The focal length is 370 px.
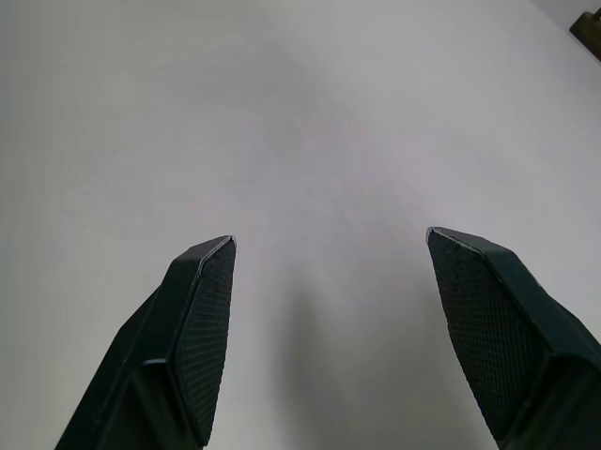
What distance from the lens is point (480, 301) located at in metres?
0.073

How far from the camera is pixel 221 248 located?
88 millimetres

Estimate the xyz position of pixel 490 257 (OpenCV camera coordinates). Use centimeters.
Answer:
(3.8, 0.6, 7.2)

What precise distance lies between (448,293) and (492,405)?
0.027 metres

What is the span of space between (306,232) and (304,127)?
0.075m

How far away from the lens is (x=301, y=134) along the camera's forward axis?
22.0cm

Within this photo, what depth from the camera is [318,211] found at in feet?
0.624

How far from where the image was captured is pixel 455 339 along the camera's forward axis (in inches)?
3.31

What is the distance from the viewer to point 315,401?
0.137 m

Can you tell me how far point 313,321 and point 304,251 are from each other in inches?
1.33

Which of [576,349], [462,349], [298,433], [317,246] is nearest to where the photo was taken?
[576,349]

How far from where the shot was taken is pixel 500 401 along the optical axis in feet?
0.218

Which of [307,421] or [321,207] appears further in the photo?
[321,207]

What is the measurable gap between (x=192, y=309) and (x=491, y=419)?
0.060 m

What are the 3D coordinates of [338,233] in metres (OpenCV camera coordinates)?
(0.021, 0.005, 0.184)

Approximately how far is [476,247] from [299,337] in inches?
3.60

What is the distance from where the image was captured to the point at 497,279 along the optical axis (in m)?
0.068

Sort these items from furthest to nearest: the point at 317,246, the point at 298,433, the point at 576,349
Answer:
1. the point at 317,246
2. the point at 298,433
3. the point at 576,349

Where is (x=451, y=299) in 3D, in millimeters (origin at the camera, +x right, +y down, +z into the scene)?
(37, 18, 87)

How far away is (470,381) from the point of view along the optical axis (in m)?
0.077

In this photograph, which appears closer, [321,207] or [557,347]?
[557,347]
